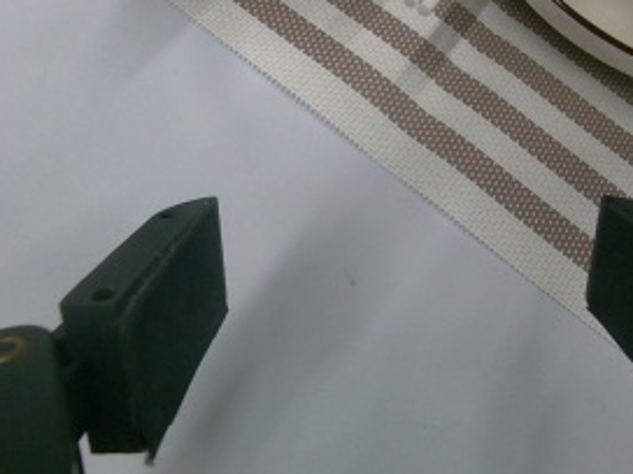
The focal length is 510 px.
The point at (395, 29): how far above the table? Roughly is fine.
0 mm

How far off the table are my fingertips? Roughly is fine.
39 mm

